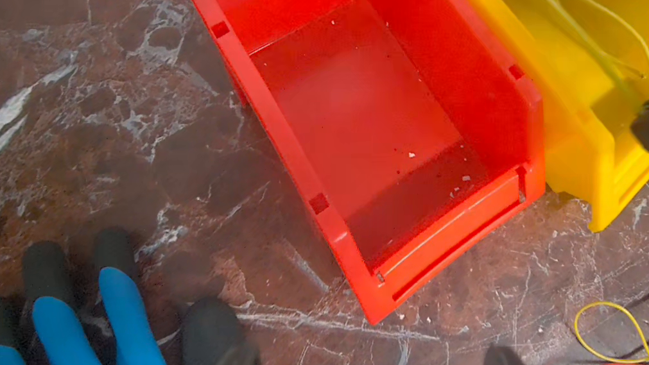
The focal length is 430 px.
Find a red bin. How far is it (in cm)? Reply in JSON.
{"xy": [395, 102], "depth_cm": 28.2}
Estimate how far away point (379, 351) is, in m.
0.238
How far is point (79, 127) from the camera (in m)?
0.257
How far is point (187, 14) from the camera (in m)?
0.288
